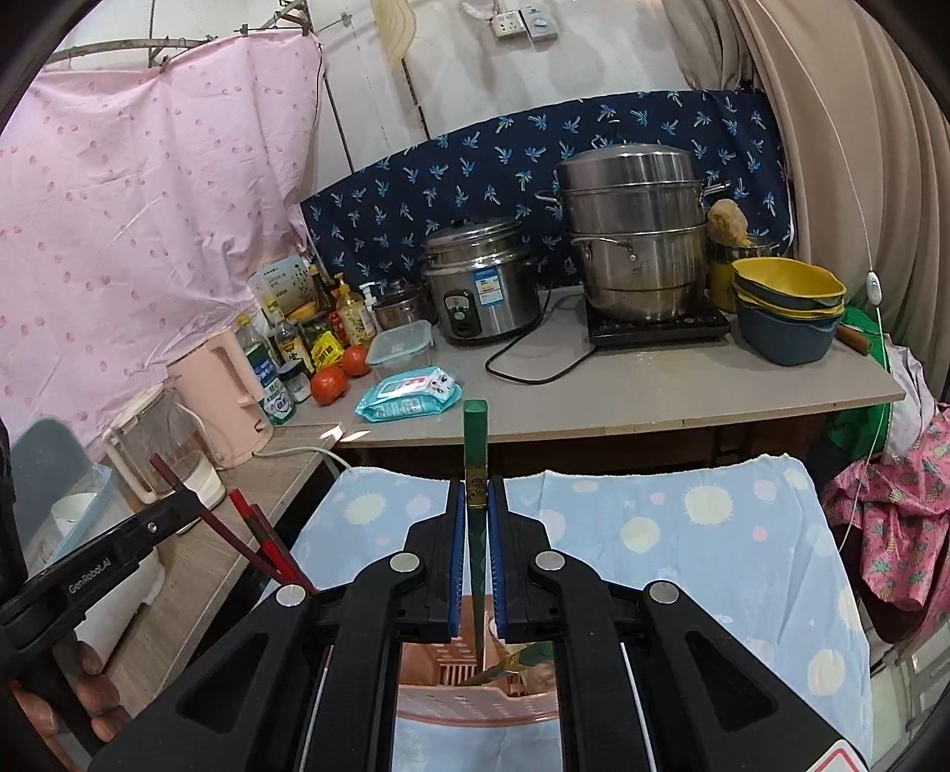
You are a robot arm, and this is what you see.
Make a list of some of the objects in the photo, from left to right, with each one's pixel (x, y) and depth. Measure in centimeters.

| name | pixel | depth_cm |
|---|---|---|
| pink electric kettle | [215, 380] | 54.7 |
| red tomato | [329, 383] | 76.5 |
| red tomato | [353, 364] | 83.9 |
| clear plastic container | [398, 350] | 75.6 |
| pink plastic basket | [429, 692] | 16.0 |
| blue wet wipes pack | [431, 391] | 63.3 |
| silver rice cooker | [480, 277] | 73.0 |
| stainless steel steamer pot | [625, 188] | 49.2 |
| stainless steel steamer pot | [657, 276] | 55.8 |
| black induction cooker | [705, 323] | 57.7 |

